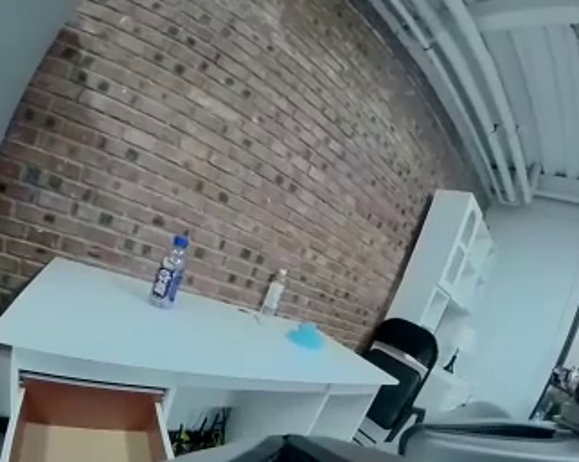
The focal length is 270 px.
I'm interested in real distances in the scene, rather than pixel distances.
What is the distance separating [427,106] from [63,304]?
2.19 metres

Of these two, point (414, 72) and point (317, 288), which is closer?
point (317, 288)

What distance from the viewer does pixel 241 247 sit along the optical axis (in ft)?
3.73

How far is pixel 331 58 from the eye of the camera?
1.29 meters

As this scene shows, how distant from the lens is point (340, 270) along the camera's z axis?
149.5 centimetres

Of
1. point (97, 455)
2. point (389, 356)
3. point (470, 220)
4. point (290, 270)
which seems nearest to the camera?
point (97, 455)

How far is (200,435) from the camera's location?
965mm

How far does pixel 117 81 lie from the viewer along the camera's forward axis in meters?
0.81

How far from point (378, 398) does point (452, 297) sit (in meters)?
0.90

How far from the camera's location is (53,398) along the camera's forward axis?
1.148ft

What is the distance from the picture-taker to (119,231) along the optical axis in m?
0.86

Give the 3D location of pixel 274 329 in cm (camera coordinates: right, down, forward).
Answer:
(-5.8, 37.7, 99.1)

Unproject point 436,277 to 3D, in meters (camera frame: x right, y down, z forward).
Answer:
(0.924, 0.259, 1.591)

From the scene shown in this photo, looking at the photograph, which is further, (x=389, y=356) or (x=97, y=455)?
(x=389, y=356)

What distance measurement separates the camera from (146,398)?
459 millimetres

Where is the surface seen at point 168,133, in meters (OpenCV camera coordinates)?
(-0.418, -0.358, 0.929)

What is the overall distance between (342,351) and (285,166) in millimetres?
847

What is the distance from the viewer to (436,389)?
1257 millimetres

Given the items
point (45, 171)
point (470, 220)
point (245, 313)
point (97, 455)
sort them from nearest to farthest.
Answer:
point (97, 455) → point (45, 171) → point (245, 313) → point (470, 220)

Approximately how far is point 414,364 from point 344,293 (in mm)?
594

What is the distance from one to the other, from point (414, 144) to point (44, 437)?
2155 mm

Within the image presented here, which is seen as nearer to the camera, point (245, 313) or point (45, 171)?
point (45, 171)

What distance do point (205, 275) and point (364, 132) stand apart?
1098mm
